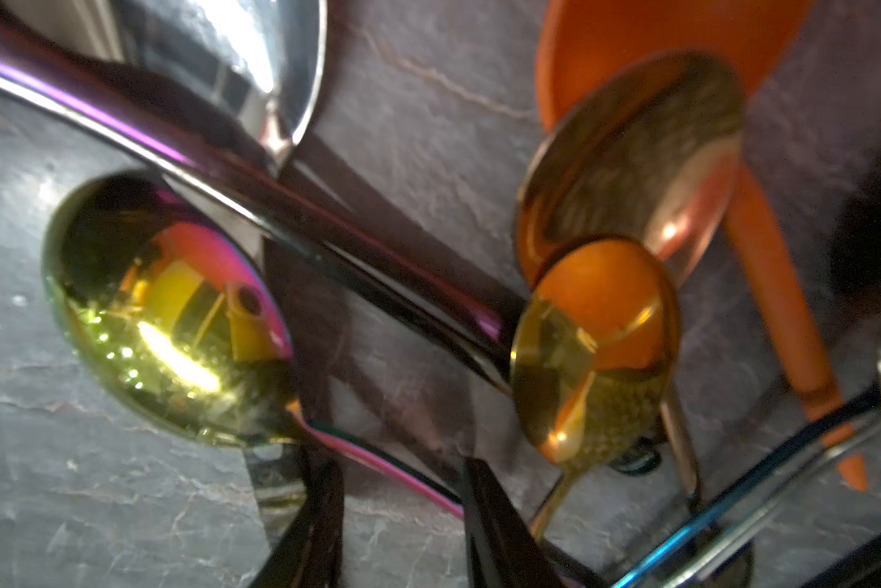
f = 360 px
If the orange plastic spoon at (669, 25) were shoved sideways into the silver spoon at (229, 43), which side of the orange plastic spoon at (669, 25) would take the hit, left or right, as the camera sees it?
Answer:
left
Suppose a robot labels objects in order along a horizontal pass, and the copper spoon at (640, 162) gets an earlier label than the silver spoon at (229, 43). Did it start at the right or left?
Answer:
right
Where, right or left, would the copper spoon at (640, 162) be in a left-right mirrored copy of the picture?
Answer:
left
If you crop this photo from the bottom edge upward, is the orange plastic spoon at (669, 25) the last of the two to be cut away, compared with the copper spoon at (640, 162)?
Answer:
yes
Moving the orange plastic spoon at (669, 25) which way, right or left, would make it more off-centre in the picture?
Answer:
right
